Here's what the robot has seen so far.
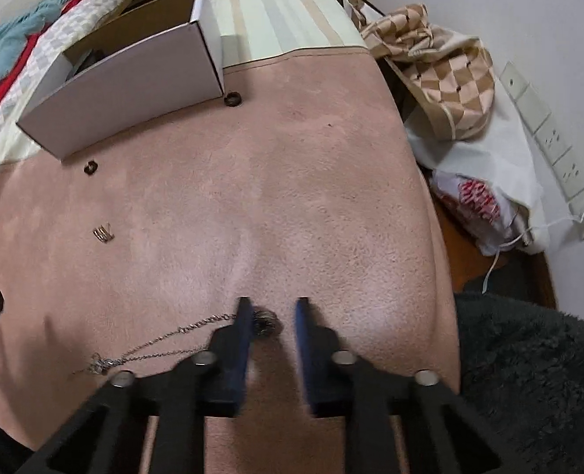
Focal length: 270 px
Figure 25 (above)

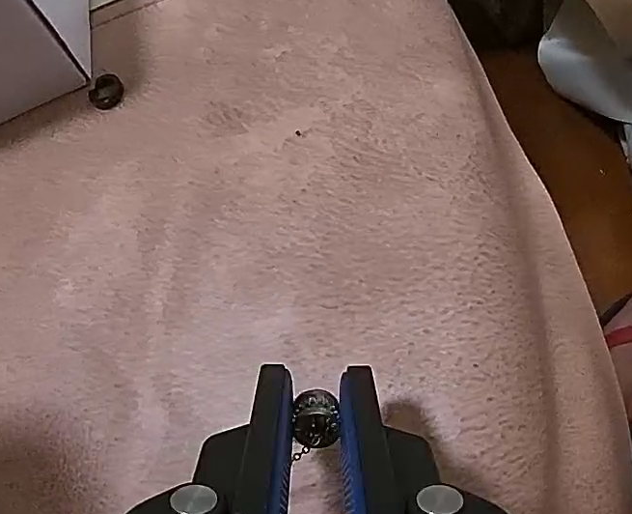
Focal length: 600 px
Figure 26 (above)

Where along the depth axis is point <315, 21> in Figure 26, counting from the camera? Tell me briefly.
Around 19.4cm.
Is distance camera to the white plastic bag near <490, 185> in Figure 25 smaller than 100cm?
Yes
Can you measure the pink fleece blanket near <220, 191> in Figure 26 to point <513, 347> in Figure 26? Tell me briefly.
Estimated: 9.4cm.
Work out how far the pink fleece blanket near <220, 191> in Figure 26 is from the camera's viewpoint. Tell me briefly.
Around 17.5cm.
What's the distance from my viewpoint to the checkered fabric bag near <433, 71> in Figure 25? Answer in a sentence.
I'd say 50.3cm.
